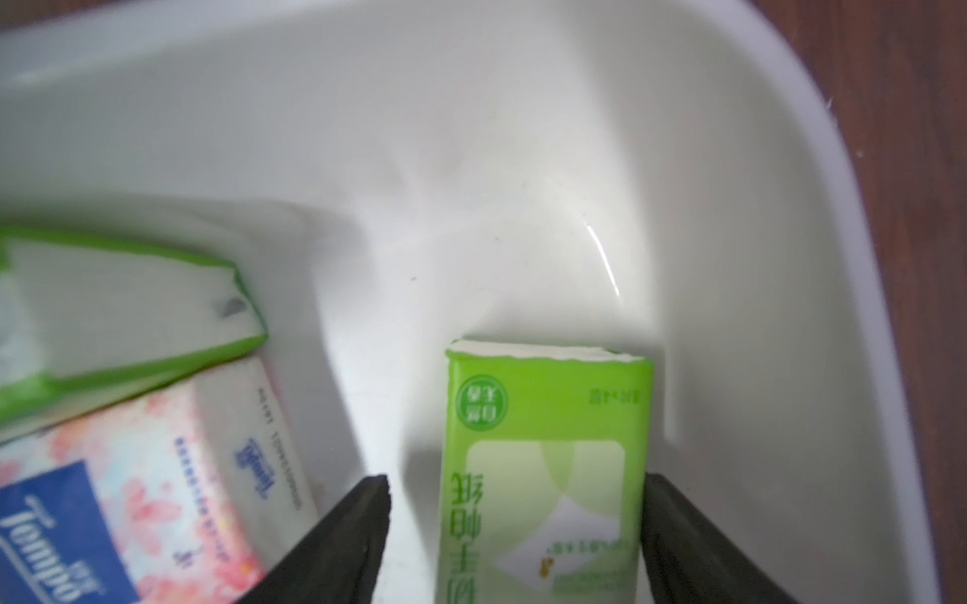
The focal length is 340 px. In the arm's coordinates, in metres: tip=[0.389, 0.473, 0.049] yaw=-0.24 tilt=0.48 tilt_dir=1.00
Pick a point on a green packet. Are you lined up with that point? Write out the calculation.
Green packet: pixel (549, 409)
Going straight down, the gripper lands at: (510, 499)
Offset right in the picture ≈ 0.005 m
Offset up in the picture ≈ 0.028 m
Picture right, in the arm's axes = (cos(yaw), sin(yaw)) = (cos(-0.24), sin(-0.24)) = (0.971, -0.238)
Picture up, in the arm's axes = (-sin(yaw), cos(yaw)) = (0.238, 0.971)
Move = offset right × picture right + offset up × picture up = 0.005 × (0.971, -0.238) + 0.028 × (0.238, 0.971) = (0.012, 0.026) m
Target = tip + move = (0.389, 0.473) + (0.012, 0.026) = (0.401, 0.499) m
Length of the move = √(0.012² + 0.026²) = 0.029 m
Lined up (within 0.02 m)? 0.029 ≥ 0.02, so no
